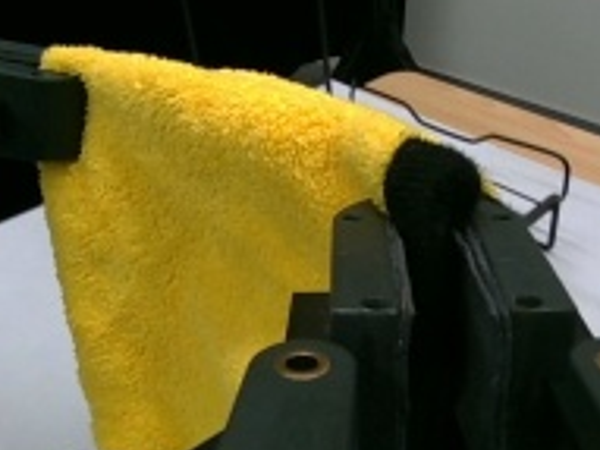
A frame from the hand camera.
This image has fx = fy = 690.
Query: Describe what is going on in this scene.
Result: A fluffy cloth is stretched between a dark gripper on the left and a pair of dark jaws in the foreground, with a fuzzy black part of fabric pinched between the jaws. Behind it are a pale surface, a bent wire frame and a wood-toned strip.
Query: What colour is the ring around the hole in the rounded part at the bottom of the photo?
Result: Brassy or copper-brown
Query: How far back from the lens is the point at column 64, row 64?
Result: about 18.1 cm
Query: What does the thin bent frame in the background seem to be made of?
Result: It seems to be made of metal wire.
